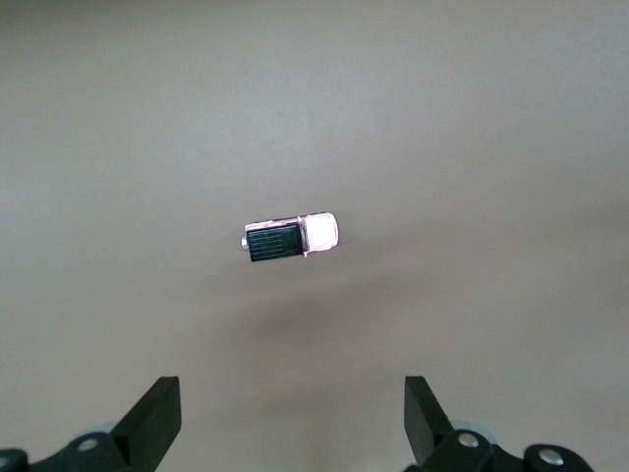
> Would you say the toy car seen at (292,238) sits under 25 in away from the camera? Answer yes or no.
yes
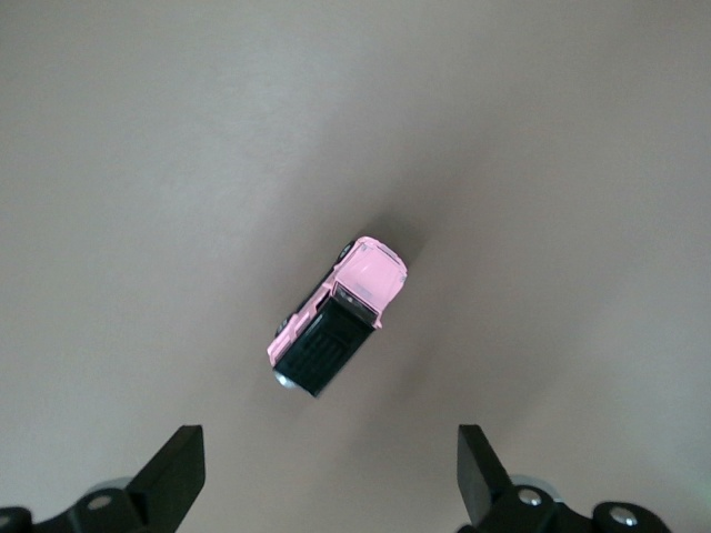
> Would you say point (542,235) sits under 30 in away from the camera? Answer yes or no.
yes
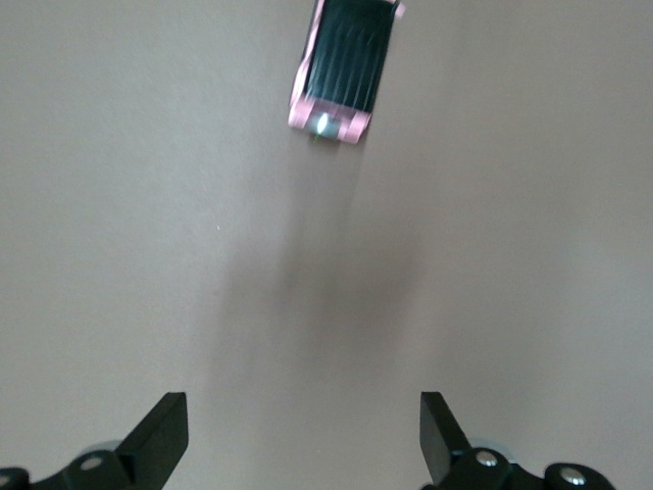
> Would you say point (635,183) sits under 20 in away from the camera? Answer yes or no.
yes
